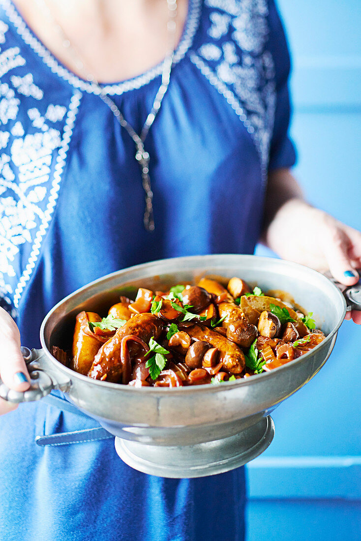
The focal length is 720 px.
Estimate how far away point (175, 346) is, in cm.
73.1
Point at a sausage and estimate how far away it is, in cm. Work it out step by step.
Position in the image: (113, 345)
Endpoints: (92, 377), (154, 315)
Size in pixels = √((154 − 92)² + (377 − 315)²) = 88 px
Physical size ≈ 8.5 cm
Depth = focal length × physical size / size in pixels = 720 × 8.5 / 88 = 69.5 cm
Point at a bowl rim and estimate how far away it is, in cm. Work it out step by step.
Position in the image: (202, 385)
Endpoints: (42, 346), (345, 312)
Size in pixels = √((345 − 42)² + (346 − 312)²) = 305 px
Physical size ≈ 26.4 cm
Depth = focal length × physical size / size in pixels = 720 × 26.4 / 305 = 62.3 cm
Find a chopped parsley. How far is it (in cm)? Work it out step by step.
Position in the image: (156, 358)
Endpoints: (153, 338), (155, 378)
Size in pixels = √((155 − 153)² + (378 − 338)²) = 40 px
Physical size ≈ 3.9 cm
Depth = focal length × physical size / size in pixels = 720 × 3.9 / 40 = 70.2 cm
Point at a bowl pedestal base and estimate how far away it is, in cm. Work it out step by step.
Position in the image: (197, 453)
Endpoints: (126, 463), (270, 442)
Size in pixels = √((270 − 126)² + (463 − 442)²) = 146 px
Physical size ≈ 14.3 cm
Depth = focal length × physical size / size in pixels = 720 × 14.3 / 146 = 70.5 cm
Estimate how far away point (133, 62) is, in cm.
96.7
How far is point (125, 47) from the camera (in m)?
0.97
